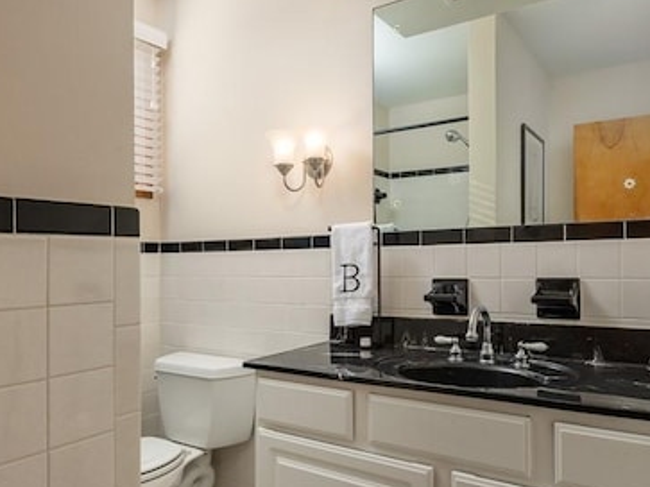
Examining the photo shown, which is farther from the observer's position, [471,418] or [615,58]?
[615,58]

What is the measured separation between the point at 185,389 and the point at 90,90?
148cm

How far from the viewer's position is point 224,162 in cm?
238

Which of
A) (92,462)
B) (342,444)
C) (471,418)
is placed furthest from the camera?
(342,444)

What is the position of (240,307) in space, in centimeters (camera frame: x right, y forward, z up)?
(-36, 224, -30)

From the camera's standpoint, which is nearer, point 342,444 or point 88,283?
point 88,283

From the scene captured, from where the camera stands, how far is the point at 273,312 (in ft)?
6.99

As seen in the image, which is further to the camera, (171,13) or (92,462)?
(171,13)

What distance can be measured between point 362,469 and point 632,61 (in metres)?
1.45

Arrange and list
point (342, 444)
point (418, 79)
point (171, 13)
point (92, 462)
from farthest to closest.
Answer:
point (171, 13) > point (418, 79) > point (342, 444) > point (92, 462)

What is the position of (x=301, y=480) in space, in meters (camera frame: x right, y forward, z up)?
(-0.06, 1.40, -0.70)

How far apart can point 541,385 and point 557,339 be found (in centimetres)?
35

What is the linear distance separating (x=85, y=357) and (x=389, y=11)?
1.64 meters

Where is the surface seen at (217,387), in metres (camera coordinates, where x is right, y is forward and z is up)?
(-0.43, 2.04, -0.60)

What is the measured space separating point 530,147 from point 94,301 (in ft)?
4.49

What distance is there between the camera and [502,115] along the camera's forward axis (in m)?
1.67

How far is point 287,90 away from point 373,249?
860 millimetres

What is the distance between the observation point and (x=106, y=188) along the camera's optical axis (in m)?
0.96

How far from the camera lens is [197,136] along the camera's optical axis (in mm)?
2490

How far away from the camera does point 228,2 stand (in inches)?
95.2

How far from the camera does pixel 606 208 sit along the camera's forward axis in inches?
56.0

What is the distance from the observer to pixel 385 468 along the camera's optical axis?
1.24m

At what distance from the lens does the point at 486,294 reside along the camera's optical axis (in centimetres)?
162
